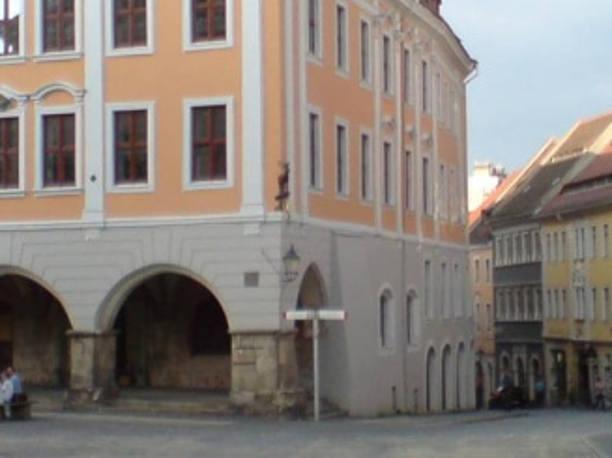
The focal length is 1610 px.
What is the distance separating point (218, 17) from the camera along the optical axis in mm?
40289

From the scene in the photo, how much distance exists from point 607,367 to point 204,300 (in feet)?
122

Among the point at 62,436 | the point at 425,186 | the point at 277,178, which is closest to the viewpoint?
the point at 62,436

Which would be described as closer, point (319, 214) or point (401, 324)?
point (319, 214)

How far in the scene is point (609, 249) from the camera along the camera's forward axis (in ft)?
257

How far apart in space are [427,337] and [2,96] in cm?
1860

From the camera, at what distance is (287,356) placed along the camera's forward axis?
127ft

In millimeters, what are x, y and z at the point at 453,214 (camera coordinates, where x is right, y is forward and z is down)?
(5693, 61722, -577)

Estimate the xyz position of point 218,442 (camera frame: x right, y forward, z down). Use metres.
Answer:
(-1.64, 29.97, 3.98)

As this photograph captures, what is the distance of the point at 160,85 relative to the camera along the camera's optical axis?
133 feet

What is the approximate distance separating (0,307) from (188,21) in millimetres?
11870

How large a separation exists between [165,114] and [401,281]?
13.6 metres

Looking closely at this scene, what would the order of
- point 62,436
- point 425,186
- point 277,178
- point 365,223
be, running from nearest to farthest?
point 62,436, point 277,178, point 365,223, point 425,186

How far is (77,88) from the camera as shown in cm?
4134

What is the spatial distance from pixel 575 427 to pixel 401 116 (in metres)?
17.2

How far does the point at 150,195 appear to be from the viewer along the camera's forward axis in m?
40.5

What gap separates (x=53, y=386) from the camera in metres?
46.2

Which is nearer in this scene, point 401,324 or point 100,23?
point 100,23

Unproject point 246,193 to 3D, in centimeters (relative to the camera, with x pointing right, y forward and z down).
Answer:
(-147, 3948, -87)

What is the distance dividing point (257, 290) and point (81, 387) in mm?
5463

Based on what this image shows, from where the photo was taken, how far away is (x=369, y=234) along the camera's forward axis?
47812 millimetres

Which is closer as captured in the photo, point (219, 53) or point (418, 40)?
point (219, 53)

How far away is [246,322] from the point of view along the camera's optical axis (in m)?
39.1
